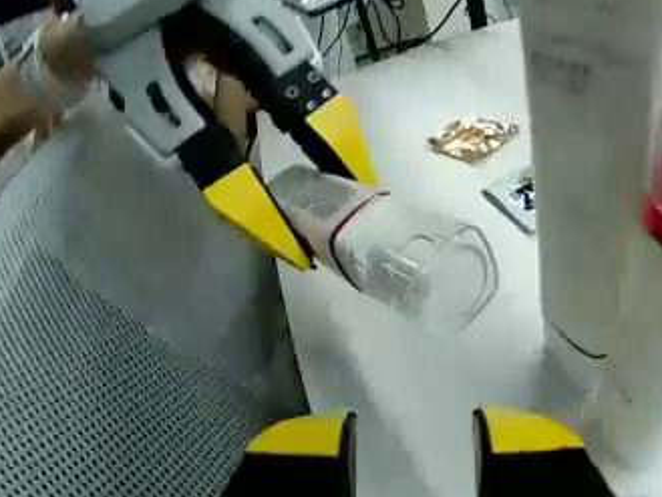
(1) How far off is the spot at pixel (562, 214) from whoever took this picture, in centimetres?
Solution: 11.4 centimetres.
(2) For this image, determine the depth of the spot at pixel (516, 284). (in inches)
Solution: 8.5 inches.
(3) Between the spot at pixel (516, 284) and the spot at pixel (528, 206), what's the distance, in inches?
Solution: 2.6 inches.
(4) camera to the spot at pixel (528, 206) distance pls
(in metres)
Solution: 0.252 metres.
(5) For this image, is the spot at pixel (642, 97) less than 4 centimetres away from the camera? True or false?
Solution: False.
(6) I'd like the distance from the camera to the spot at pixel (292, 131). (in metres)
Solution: 0.175 metres.
